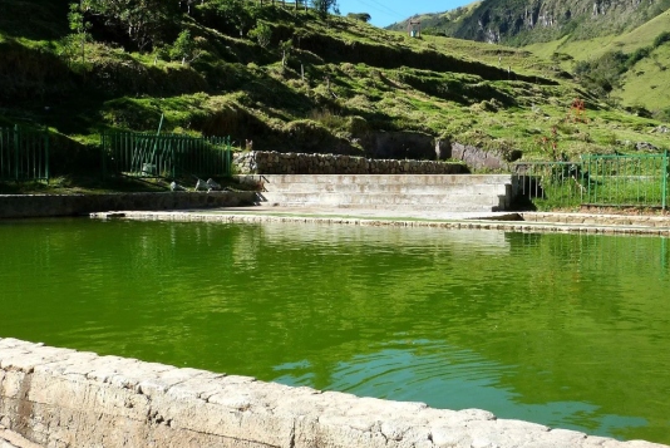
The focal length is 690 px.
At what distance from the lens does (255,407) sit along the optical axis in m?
2.61

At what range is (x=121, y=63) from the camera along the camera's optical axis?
27.9 meters

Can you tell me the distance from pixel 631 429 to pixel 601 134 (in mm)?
32987

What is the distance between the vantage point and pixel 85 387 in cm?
312

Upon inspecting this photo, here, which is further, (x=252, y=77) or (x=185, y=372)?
(x=252, y=77)

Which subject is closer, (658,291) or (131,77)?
(658,291)

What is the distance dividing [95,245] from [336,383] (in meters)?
7.71

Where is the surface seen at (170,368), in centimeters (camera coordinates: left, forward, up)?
(73, 318, -64)

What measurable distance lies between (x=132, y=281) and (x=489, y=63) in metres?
70.3

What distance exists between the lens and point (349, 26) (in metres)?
63.4

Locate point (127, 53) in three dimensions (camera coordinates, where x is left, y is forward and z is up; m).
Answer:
(8.80, 30.28, 7.28)

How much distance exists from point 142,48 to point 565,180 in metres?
23.3

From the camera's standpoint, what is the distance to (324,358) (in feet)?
15.3

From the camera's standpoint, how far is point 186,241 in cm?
1157

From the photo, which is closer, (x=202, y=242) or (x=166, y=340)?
(x=166, y=340)

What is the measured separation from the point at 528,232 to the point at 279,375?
9.78 m

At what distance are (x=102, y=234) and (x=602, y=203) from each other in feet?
37.3

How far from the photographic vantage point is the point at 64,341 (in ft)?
16.6

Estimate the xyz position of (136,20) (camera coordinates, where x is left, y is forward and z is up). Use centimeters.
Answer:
(929, 3332, 956)

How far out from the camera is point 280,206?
2048 cm

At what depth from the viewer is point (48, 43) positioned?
27022mm

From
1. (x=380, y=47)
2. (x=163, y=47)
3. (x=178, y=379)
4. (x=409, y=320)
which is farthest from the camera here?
(x=380, y=47)

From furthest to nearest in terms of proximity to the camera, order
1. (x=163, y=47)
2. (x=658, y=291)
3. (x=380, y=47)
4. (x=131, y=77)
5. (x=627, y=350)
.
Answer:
(x=380, y=47) → (x=163, y=47) → (x=131, y=77) → (x=658, y=291) → (x=627, y=350)
